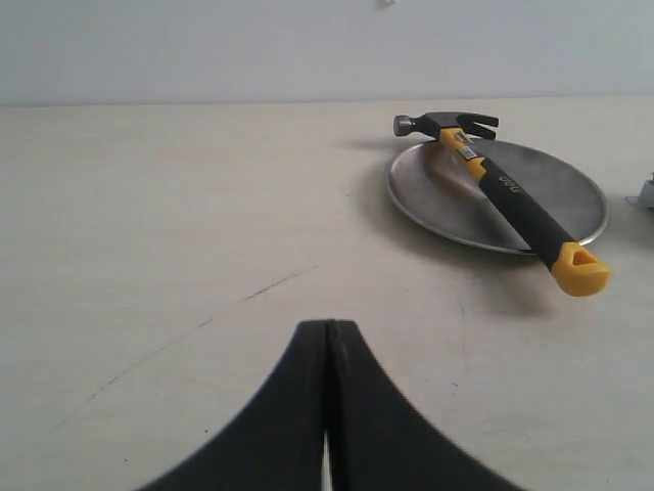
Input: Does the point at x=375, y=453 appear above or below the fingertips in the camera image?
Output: Below
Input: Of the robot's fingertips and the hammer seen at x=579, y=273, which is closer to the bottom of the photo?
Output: The robot's fingertips
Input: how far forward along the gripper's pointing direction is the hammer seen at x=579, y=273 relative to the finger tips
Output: 0.209 meters
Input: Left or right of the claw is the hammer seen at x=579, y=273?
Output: Right
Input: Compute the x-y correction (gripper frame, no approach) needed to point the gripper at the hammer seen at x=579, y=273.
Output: Right: 0.171 meters and down: 0.081 meters
